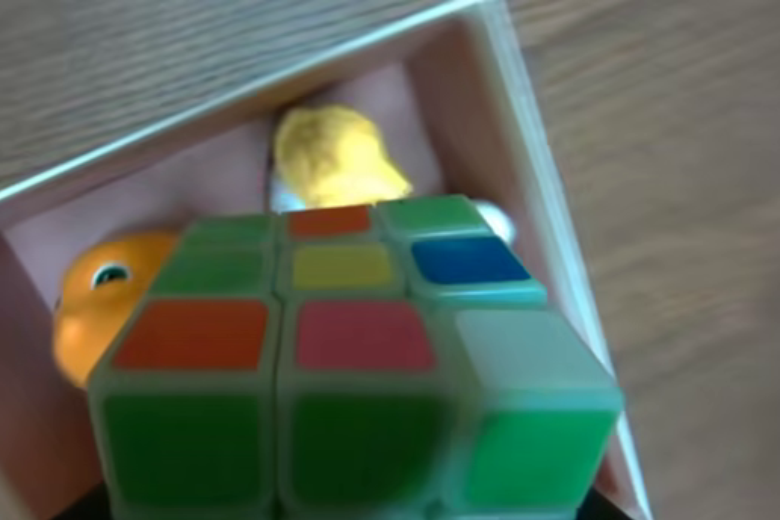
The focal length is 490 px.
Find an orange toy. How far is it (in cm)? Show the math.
Pixel: (99, 295)
Opposite edges: (56, 360), (136, 233)
Span in pixels = √((136 − 56)² + (360 − 233)²) = 150 px
Physical span ≈ 5.0 cm
Distance from the camera = focal length × physical span ÷ span in pixels = 490 × 5.0 ÷ 150 = 16.3 cm
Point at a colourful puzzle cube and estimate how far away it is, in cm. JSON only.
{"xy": [354, 380], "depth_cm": 5.2}
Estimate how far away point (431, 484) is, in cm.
5.6
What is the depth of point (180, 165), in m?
0.211
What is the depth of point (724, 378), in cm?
28.7
